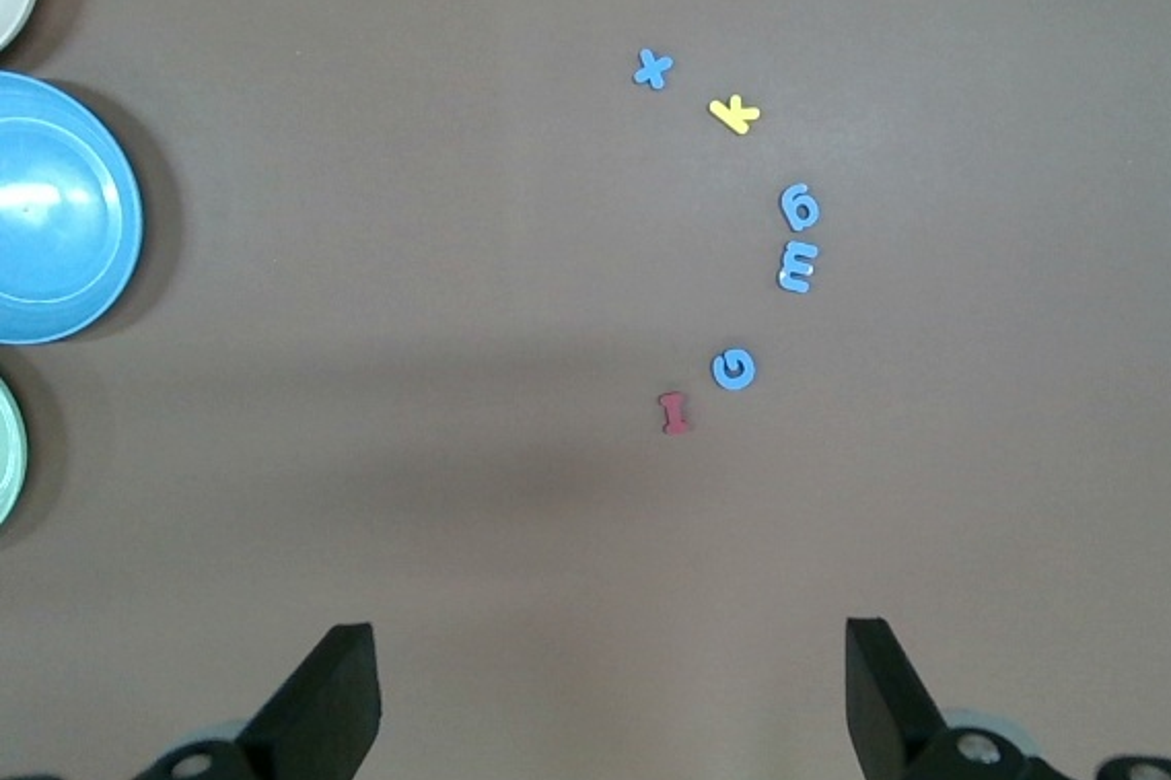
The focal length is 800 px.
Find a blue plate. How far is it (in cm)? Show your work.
Position in the image: (71, 202)
Endpoints: (71, 97), (71, 334)
Size in the image = 334 − 97 = 237 px
Actual size ≈ 17.3 cm
Distance = focal length × actual size / size in the image = 800 × 17.3 / 237 = 58.4 cm
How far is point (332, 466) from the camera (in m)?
0.634
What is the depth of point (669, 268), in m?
0.611
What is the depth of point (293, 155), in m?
0.598
